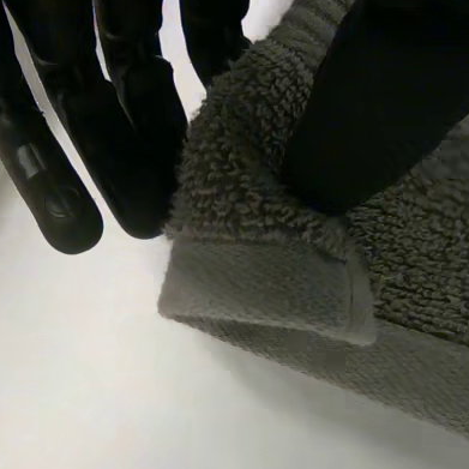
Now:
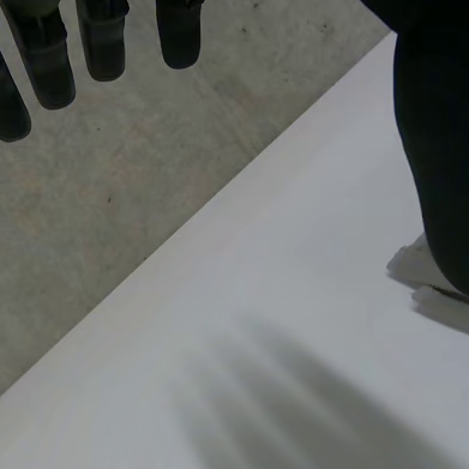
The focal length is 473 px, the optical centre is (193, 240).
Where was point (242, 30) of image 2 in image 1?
out of view
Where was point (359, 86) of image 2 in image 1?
out of view
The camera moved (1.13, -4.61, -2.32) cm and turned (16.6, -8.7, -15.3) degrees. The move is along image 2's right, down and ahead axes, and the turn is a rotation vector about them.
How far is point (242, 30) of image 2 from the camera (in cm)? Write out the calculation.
Match in image 1: out of view, so can't triangulate
Depth by eye: about 68.0 cm
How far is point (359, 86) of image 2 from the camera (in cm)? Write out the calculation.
Match in image 1: out of view, so can't triangulate
Depth by eye: about 63.8 cm
